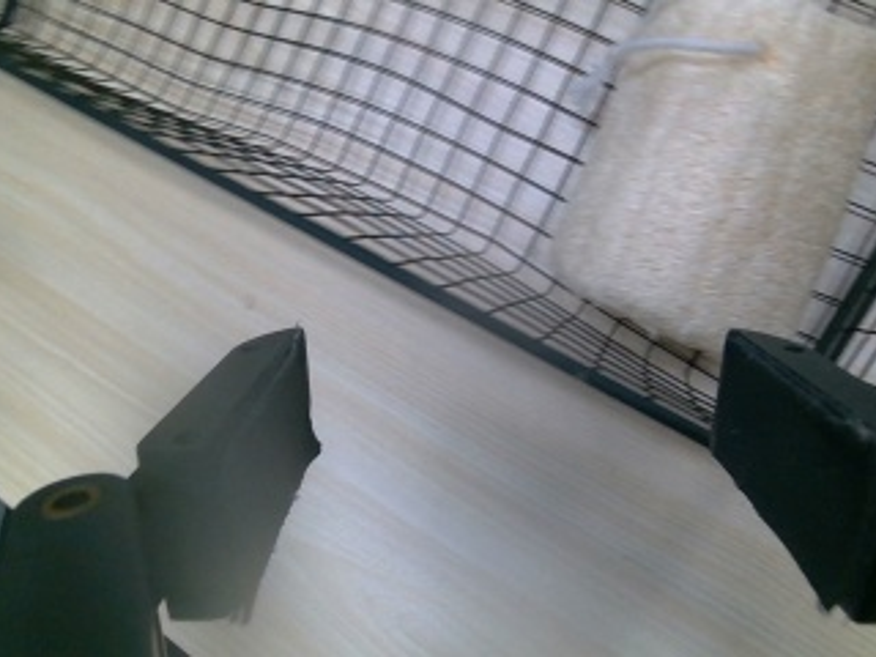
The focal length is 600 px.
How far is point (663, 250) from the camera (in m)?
0.127
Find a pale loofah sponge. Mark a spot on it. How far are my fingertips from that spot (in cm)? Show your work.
Where the fingertips would meet: pixel (506, 362), depth ≈ 11.2 cm
Pale loofah sponge: pixel (699, 225), depth ≈ 12.6 cm
Ahead = object depth - fingertip depth = 12.6 - 11.2 = 1.4 cm
Right of the fingertips ≈ 4.2 cm
Down from the fingertips ≈ -2.8 cm
Total distance = √(ahead² + right² + down²) = √(1.4² + 4.2² + (-2.8)²) = 5.2 cm
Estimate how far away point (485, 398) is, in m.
0.211
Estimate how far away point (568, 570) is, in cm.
20.4
